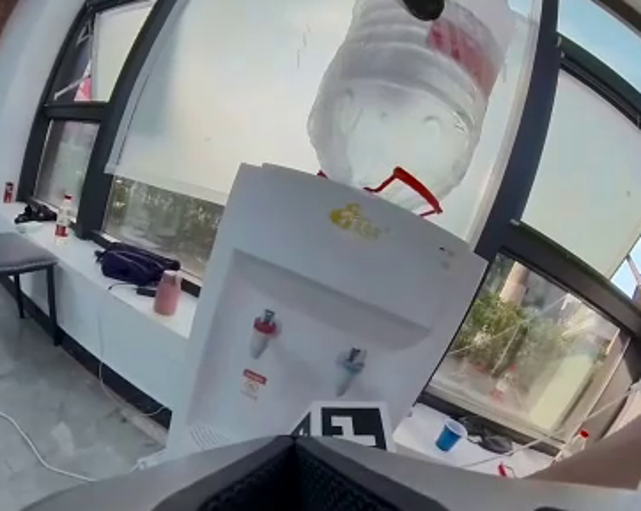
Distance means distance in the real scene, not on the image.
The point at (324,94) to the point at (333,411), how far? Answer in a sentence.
The distance from the point at (324,94) to the point at (333,411) is 0.383 metres.
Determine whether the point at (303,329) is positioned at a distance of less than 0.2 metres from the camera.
No
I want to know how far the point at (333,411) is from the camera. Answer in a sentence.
Looking through the camera, the point at (333,411) is about 0.196 metres away.
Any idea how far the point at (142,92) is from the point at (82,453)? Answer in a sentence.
The distance from the point at (142,92) to the point at (82,453) is 1.583 metres.
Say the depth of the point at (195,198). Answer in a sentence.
Along the camera's viewing axis, the point at (195,198) is 1.082 metres out.
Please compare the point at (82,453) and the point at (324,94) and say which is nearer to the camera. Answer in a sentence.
Between the point at (324,94) and the point at (82,453), the nearer to the camera turns out to be the point at (324,94).
